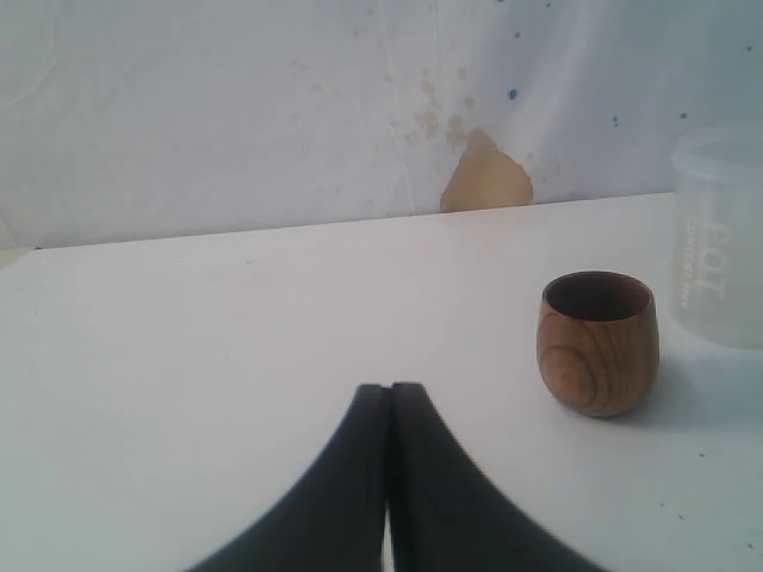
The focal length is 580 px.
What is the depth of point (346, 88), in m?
0.64
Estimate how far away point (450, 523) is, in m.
0.07
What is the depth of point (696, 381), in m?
0.40
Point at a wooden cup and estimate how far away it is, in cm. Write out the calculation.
Location: (596, 343)
Opposite edges: (597, 272), (597, 417)
Apparent span = 417 - 272 = 145 px
Physical span ≈ 9.5 cm
Distance from the camera = focal length · physical span / apparent span = 580 · 9.5 / 145 = 38.0 cm
